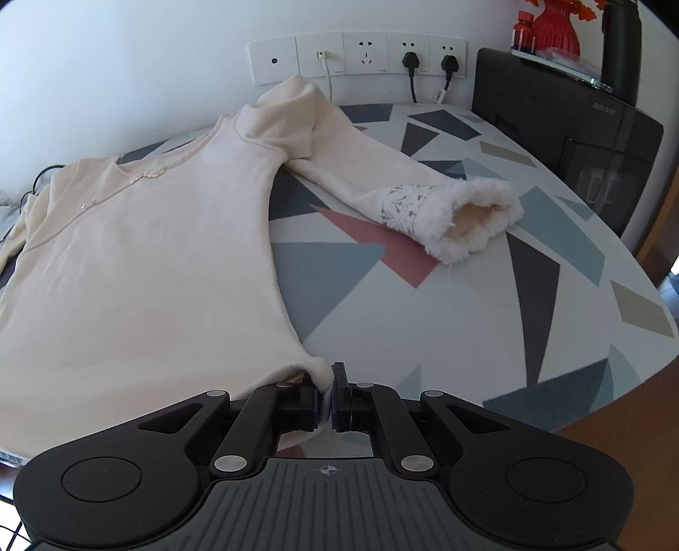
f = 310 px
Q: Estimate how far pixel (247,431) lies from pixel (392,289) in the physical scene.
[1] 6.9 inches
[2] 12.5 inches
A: [1]
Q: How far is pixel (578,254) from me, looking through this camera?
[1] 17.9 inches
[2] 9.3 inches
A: [2]
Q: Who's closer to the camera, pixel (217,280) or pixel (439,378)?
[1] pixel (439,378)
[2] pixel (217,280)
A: [1]
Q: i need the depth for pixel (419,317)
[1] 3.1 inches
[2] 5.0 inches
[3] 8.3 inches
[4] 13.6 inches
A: [3]
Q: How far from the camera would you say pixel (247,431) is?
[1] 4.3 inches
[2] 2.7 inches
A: [2]
